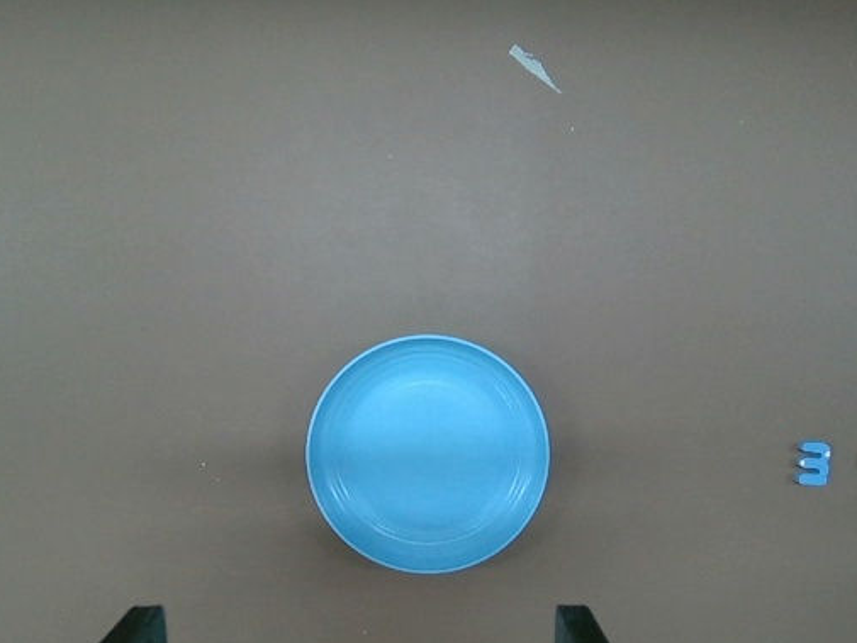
The approach-axis offset between the TCP and the blue plate seen at (428, 453) is 39 centimetres.
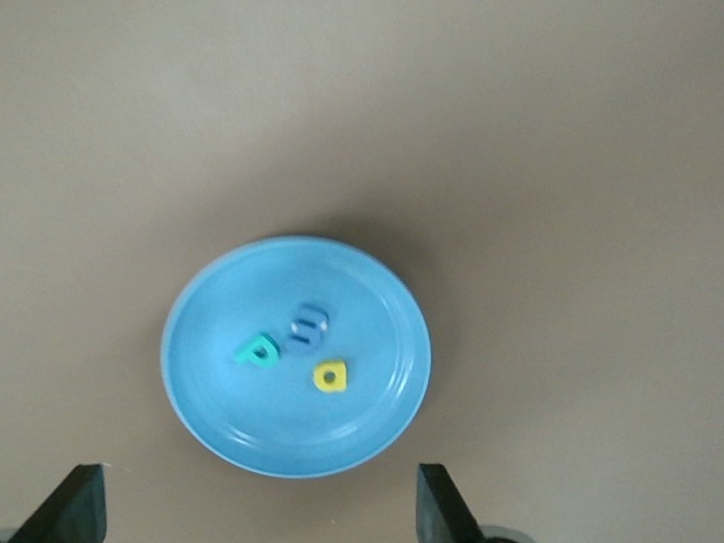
The approach-axis offset between the TCP and the blue plate seen at (252, 414) is 25 centimetres.
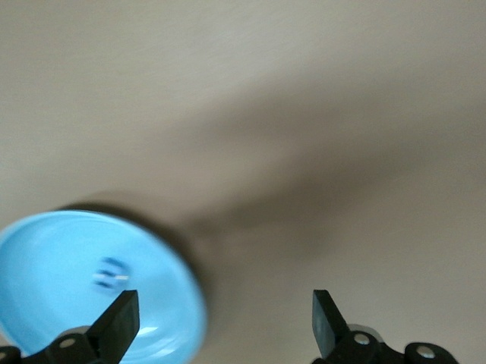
The approach-axis offset between the TCP and the blue plate seen at (45, 250) is 10 centimetres.
